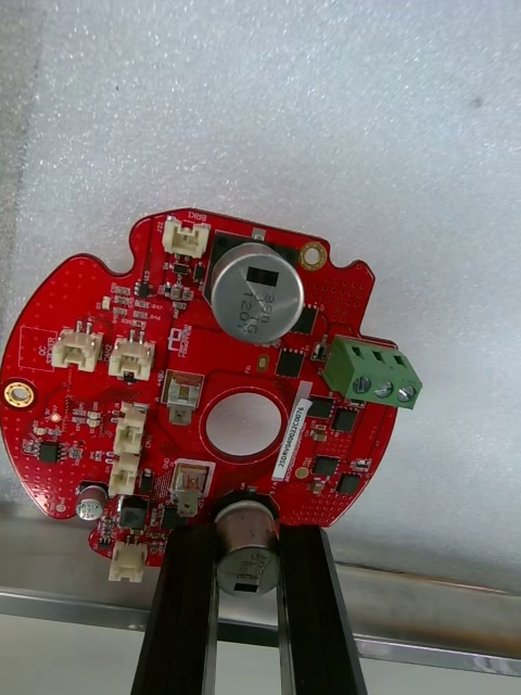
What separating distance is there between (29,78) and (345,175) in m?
0.074

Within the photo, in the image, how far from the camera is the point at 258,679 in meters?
0.203

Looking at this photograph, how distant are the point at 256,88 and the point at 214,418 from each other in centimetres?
7.7

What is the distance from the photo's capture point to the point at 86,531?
0.451 ft

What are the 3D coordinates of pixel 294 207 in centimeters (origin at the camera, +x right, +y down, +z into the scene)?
(1.1, -3.2, 10.7)

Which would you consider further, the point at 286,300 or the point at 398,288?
the point at 398,288

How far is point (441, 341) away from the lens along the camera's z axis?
12.7cm

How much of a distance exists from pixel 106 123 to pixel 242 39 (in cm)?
3.5

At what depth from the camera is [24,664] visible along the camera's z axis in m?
0.178

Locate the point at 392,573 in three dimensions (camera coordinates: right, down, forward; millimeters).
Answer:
(55, 92, 164)

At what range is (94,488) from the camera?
4.67 inches

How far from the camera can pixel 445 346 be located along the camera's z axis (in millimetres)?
128

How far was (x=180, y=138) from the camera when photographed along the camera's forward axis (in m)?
0.098

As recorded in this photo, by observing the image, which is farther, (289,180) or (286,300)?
(289,180)

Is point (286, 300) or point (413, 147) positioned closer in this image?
point (286, 300)

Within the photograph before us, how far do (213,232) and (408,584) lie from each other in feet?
0.502

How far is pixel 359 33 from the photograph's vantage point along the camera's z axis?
92 millimetres

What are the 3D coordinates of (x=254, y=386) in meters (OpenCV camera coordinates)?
(0.001, 0.012, 0.103)

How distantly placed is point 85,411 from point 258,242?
0.057 meters

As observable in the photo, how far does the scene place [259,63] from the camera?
0.093 m
